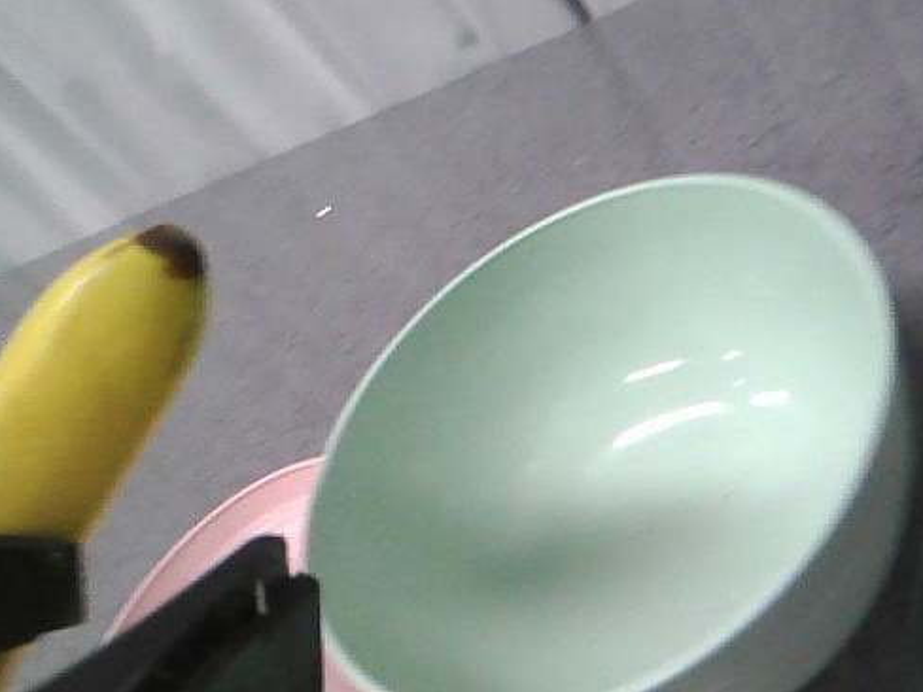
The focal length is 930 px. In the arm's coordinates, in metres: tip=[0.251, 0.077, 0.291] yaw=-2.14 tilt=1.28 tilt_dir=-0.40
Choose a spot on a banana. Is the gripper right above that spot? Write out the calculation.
Banana: pixel (87, 382)
Where the gripper would land: below the picture
Gap right in the picture ≈ -0.121 m
Gap up in the picture ≈ 0.087 m
Picture right, in the arm's axes = (cos(yaw), sin(yaw)) = (cos(-2.14), sin(-2.14)) = (-0.539, -0.842)
Picture up, in the arm's axes = (-sin(yaw), cos(yaw)) = (0.842, -0.539)
Move = gap right · picture right + gap up · picture up = -0.121 · (-0.539, -0.842) + 0.087 · (0.842, -0.539) = (0.138, 0.055) m
Goal = tip + move = (0.251, 0.077) + (0.138, 0.055) = (0.389, 0.132) m
Distance to move = √(0.138² + 0.055²) = 0.149 m
Lined up (within 0.02 m)? 0.149 ≥ 0.02, so no
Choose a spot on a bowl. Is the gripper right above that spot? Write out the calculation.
Bowl: pixel (617, 456)
Where the gripper would land: below the picture
Gap right in the picture ≈ -0.082 m
Gap up in the picture ≈ 0.182 m
Picture right, in the arm's axes = (cos(yaw), sin(yaw)) = (cos(-2.14), sin(-2.14)) = (-0.539, -0.842)
Picture up, in the arm's axes = (-sin(yaw), cos(yaw)) = (0.842, -0.539)
Move = gap right · picture right + gap up · picture up = -0.082 · (-0.539, -0.842) + 0.182 · (0.842, -0.539) = (0.197, -0.029) m
Goal = tip + move = (0.251, 0.077) + (0.197, -0.029) = (0.448, 0.048) m
Distance to move = √(0.197² + (-0.029)²) = 0.199 m
Lined up (within 0.02 m)? 0.199 ≥ 0.02, so no
